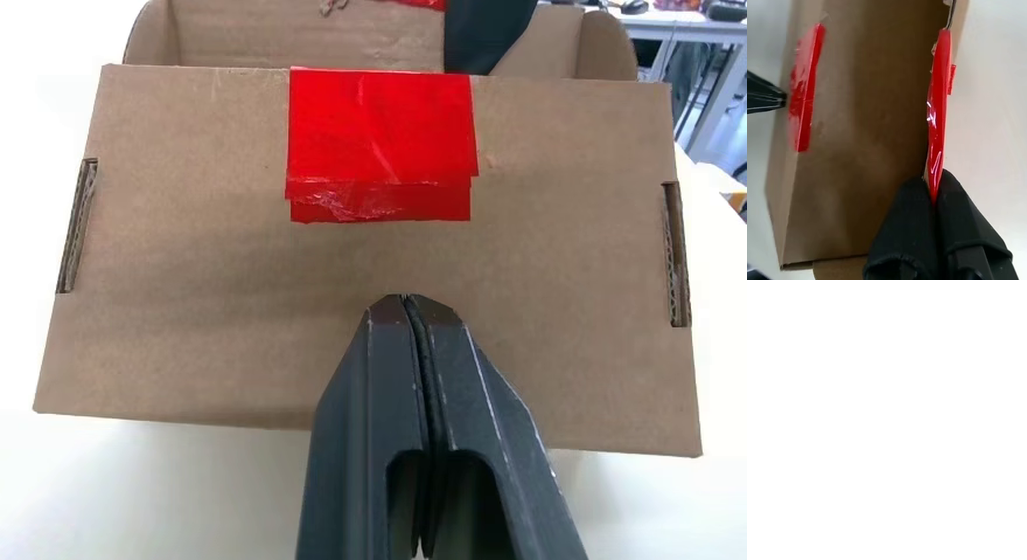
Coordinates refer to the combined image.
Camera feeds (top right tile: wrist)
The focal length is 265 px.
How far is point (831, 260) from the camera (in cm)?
10.5
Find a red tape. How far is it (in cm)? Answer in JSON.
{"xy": [936, 122], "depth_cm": 7.7}
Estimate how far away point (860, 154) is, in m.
0.104
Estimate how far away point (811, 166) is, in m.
0.098
